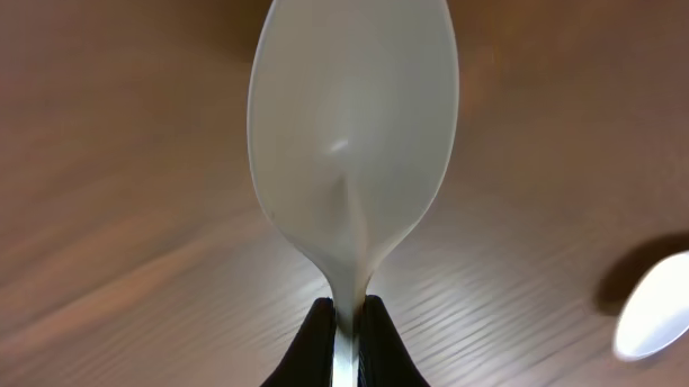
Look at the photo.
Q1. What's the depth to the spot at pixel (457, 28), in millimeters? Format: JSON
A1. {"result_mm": 165}

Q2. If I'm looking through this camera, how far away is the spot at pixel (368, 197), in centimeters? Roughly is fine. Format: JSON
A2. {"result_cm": 13}

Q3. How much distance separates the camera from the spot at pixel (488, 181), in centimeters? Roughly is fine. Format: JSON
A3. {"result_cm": 18}

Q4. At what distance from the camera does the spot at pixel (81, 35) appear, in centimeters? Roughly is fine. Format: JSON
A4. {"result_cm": 17}

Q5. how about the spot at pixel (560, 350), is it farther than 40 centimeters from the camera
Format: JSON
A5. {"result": false}

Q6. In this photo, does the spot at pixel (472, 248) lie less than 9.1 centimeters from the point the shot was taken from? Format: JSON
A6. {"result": false}

